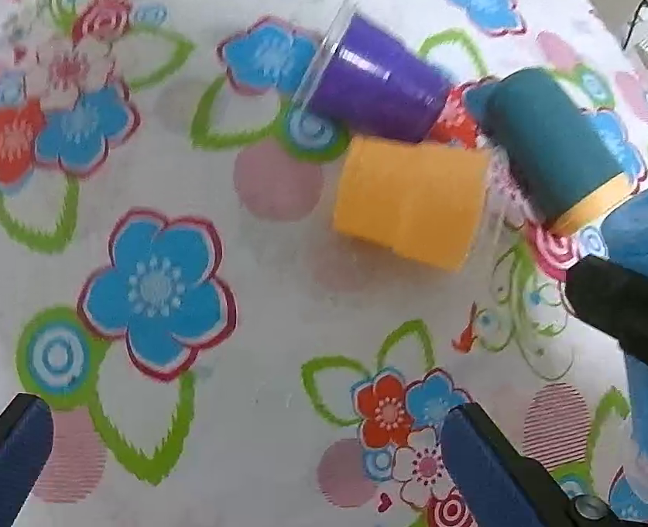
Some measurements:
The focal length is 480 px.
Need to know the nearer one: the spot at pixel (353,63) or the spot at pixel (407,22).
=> the spot at pixel (353,63)
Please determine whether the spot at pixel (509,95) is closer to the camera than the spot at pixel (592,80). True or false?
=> true
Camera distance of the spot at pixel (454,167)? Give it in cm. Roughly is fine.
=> around 22 centimetres
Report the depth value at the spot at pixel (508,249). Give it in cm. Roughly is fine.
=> around 29 centimetres
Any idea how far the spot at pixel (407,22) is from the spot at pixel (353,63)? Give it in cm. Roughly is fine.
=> around 14 centimetres
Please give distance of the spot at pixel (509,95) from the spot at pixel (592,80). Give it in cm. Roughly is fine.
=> around 17 centimetres
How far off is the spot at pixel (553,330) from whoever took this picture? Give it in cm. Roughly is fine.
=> around 28 centimetres
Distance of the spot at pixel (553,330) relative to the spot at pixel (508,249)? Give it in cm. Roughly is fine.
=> around 6 centimetres
